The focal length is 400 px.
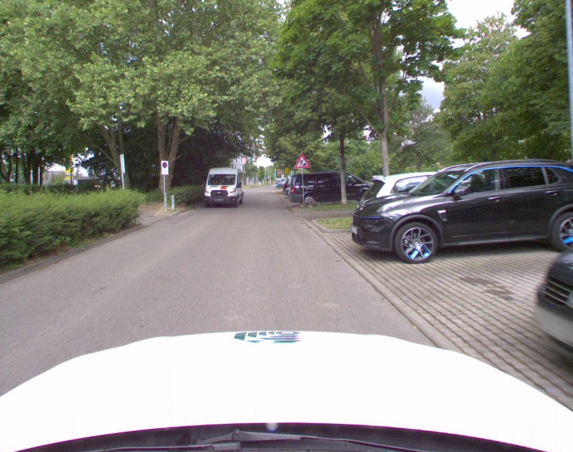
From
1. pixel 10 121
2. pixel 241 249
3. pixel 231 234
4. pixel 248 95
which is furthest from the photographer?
pixel 10 121

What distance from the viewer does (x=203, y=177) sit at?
33.8 meters

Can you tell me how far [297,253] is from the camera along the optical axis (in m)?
8.48

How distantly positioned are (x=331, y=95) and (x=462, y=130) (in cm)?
2798

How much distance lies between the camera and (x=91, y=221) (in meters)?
9.77

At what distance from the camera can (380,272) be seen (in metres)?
6.54

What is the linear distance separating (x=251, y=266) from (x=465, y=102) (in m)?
37.0

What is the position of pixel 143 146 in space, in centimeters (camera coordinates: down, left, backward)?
(-590, 1080, -2905)

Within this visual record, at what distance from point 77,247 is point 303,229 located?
6452 millimetres

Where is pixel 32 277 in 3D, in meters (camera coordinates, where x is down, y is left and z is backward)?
(0.84, 4.23, -6.52)

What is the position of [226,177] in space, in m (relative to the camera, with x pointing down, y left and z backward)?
(-3.05, 3.85, -24.70)

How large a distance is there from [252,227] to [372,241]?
21.8 feet

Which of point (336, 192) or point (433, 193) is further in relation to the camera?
point (336, 192)

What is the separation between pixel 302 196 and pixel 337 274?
52.5 ft

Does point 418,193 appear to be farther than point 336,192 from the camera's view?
No

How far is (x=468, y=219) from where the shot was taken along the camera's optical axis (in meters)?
7.13

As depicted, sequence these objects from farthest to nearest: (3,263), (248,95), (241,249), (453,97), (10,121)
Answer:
1. (453,97)
2. (10,121)
3. (248,95)
4. (241,249)
5. (3,263)

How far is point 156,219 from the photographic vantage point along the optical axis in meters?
16.0

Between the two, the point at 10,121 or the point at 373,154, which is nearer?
the point at 10,121

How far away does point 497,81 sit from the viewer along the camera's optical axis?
30.9 metres

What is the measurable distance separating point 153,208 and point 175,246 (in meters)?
13.8

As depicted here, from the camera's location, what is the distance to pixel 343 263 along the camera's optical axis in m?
7.49

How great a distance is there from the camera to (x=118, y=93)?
1757 centimetres
